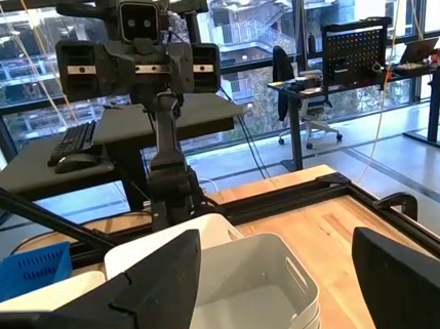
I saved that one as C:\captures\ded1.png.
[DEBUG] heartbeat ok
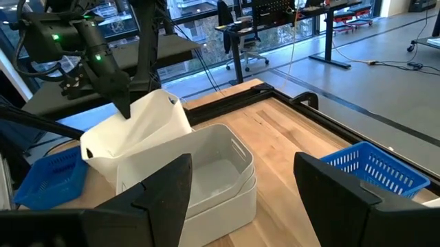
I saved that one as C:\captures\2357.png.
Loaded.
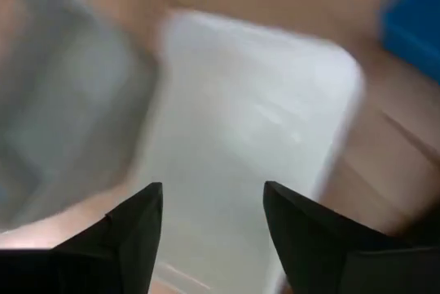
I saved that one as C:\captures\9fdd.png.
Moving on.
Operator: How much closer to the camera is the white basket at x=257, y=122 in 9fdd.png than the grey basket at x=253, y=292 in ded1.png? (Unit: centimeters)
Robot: 20.0 cm.
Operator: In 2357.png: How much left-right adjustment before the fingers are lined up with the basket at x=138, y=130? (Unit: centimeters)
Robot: 20.6 cm to the left.
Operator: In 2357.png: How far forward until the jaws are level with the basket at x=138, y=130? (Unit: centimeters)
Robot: Approximately 37.1 cm.
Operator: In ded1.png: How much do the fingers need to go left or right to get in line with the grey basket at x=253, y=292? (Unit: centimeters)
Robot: 0.5 cm to the left.
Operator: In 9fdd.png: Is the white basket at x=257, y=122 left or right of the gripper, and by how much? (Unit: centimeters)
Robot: 5.8 cm to the right.
